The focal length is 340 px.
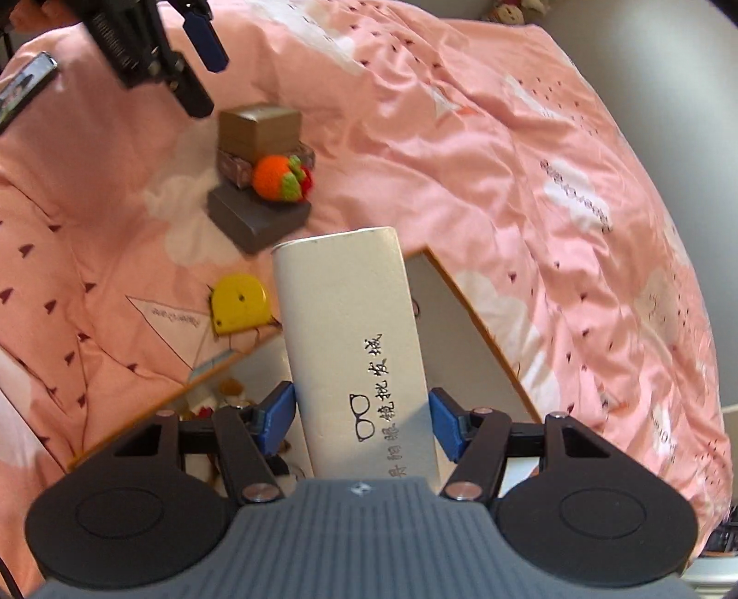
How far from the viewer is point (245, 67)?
0.27 m

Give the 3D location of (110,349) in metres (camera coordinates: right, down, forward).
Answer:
(-0.233, 0.037, 0.256)

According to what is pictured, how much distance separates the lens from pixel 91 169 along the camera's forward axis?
0.689 feet

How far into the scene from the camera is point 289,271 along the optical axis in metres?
0.13

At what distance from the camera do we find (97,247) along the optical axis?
24.6 centimetres

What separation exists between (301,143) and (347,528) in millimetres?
361

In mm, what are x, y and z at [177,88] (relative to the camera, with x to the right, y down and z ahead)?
(-104, -123, 143)

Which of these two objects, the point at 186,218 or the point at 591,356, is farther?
the point at 591,356

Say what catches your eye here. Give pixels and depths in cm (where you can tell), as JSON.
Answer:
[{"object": "white paper", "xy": [350, 307], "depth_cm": 13.0}, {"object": "dark grey box", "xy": [258, 219], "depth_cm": 28.9}, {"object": "tape measure", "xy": [237, 302], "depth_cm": 29.2}, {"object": "fruit", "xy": [274, 177], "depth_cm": 27.8}, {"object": "white glasses case", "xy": [350, 332]}]

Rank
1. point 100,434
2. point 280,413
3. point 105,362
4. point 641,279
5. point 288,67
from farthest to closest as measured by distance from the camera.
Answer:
1. point 641,279
2. point 288,67
3. point 105,362
4. point 100,434
5. point 280,413

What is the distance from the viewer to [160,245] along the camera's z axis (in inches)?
11.14

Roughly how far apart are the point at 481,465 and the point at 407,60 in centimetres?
53.9

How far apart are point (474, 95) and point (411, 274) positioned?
0.42 m

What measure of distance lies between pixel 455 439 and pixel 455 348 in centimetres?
20.0

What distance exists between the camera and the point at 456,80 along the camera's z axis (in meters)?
0.49

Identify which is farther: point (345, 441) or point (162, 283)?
point (162, 283)

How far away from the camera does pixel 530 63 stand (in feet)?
2.15

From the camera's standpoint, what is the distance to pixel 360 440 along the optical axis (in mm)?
127
